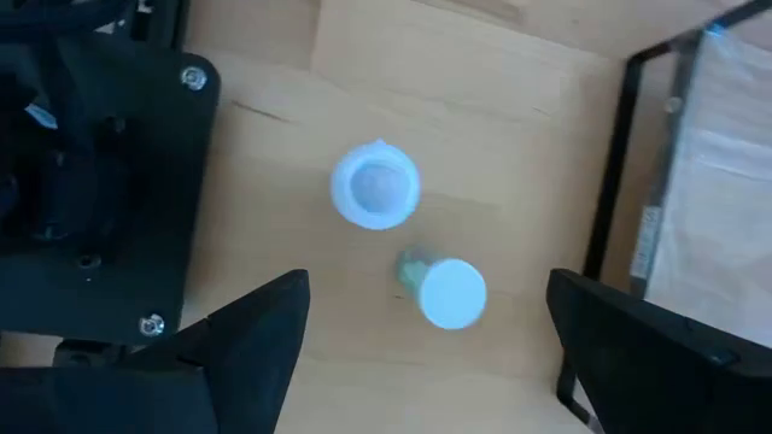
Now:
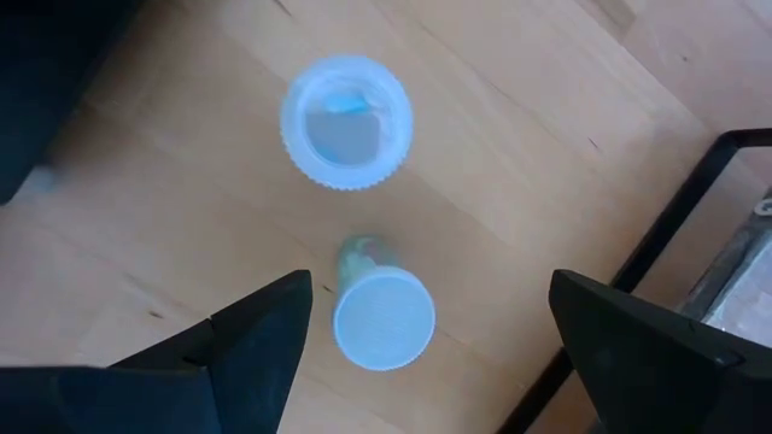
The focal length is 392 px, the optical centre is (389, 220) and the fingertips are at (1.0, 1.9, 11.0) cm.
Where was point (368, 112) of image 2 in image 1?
[390, 174]
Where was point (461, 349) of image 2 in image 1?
[513, 298]
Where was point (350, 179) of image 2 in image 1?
[393, 218]
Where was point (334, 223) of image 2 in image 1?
[383, 248]
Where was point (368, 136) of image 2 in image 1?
[395, 187]
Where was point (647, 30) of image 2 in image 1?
[536, 14]
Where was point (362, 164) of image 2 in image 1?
[398, 205]
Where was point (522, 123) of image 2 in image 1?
[482, 120]
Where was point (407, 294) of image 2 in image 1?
[459, 274]
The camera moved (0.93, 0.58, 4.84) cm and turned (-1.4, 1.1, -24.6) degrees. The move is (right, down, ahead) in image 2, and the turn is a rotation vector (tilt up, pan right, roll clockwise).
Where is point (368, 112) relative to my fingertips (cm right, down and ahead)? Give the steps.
Match in image 1: (390, 174)
Lens distortion: small
With the camera's turn undone = (390, 174) rotated by (1.4, -1.1, 24.6) degrees = (404, 168)
Disparity in y = 168 - 112 = 56 px
Pixels from centre = 168 - 220 = -52 px
Depth = (focal length × move down - pixels from centre × move ahead) / disparity = (392 × 0.58 - (-52) × 4.84) / 56 = (227.36 - (-251.68)) / 56 = 479.04 / 56 = 8.6 cm
Right of the camera = (x - centre x) × depth / focal length = (368 - 389) × 8.6 / 392 = -0.5 cm
Down from the camera = (y - centre y) × depth / focal length = (112 - 220) × 8.6 / 392 = -2.4 cm
Offset = (right, down, depth) - fingertips = (-0.5, -2.4, 8.6) - (1.0, 1.9, 11.0) = (-1.5, -4.3, -2.4) cm
Between the fingers? no
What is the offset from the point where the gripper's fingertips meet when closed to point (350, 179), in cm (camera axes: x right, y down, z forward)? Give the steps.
Match in image 1: (393, 218)
Lens distortion: small
With the camera's turn undone = (393, 218) rotated by (1.4, -1.1, 24.6) degrees = (388, 209)
Disparity in x = 388 - 350 = 38 px
Pixels from centre = 388 - 389 = -1 px
Depth = (focal length × move right - pixels from centre × move ahead) / disparity = (392 × 0.93 - (-1) × 4.84) / 38 = (364.56 - (-4.84)) / 38 = 369.4 / 38 = 9.7 cm
Right of the camera = (x - centre x) × depth / focal length = (350 - 389) × 9.7 / 392 = -1.0 cm
Down from the camera = (y - centre y) × depth / focal length = (179 - 220) × 9.7 / 392 = -1.0 cm
Offset = (right, down, depth) - fingertips = (-1.0, -1.0, 9.7) - (1.0, 1.9, 11.0) = (-2.0, -2.9, -1.3) cm
Between the fingers? no
